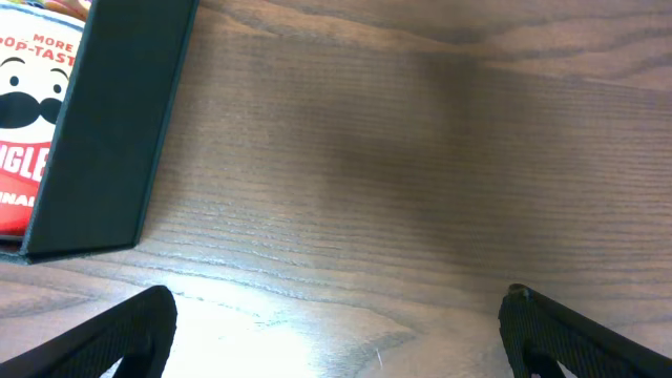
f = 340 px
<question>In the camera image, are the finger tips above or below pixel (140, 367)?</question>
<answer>above</answer>
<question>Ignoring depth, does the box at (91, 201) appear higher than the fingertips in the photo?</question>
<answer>yes</answer>
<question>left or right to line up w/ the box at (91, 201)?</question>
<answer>left</answer>
